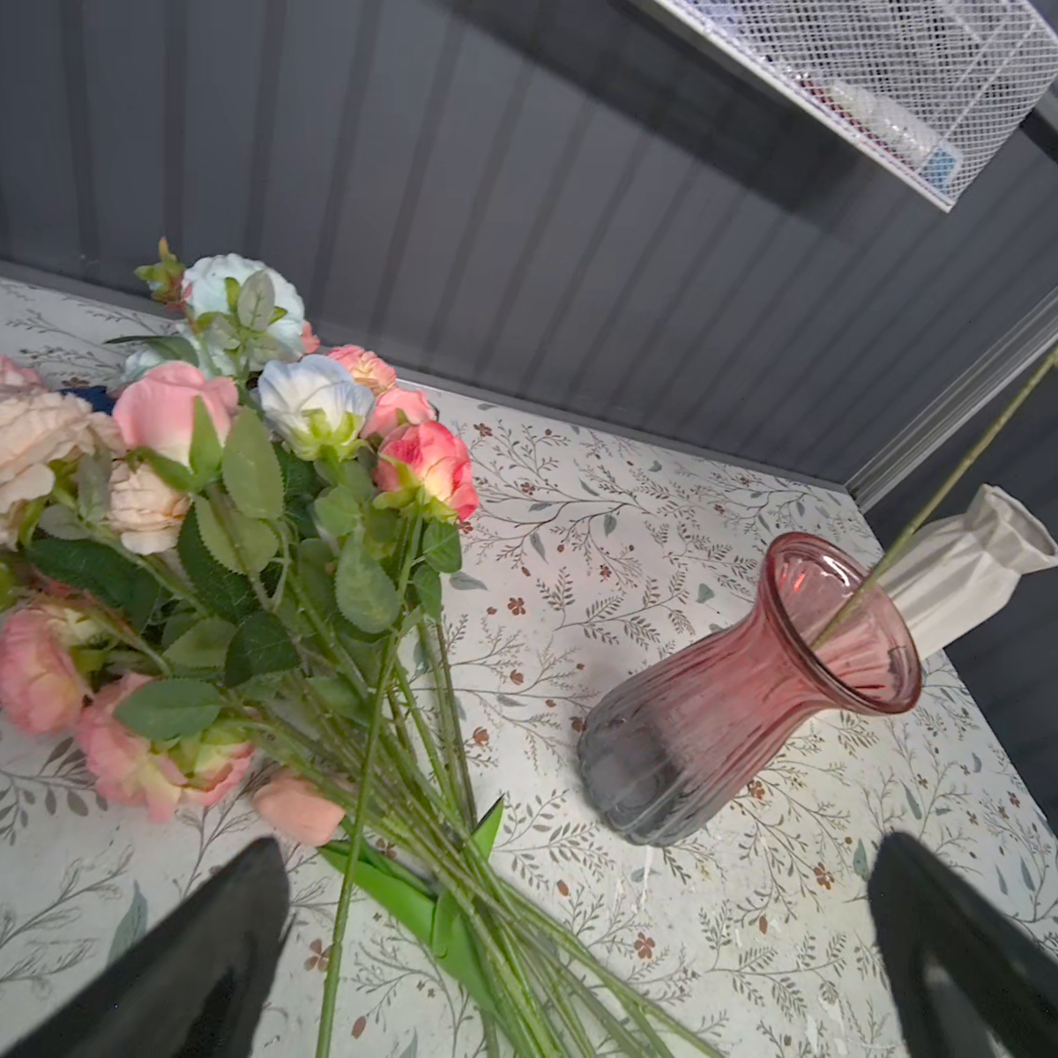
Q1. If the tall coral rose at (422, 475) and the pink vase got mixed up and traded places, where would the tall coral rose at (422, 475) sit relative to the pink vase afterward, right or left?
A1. right

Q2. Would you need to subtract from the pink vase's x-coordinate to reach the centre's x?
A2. yes

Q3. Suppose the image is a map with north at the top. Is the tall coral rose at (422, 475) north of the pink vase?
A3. yes

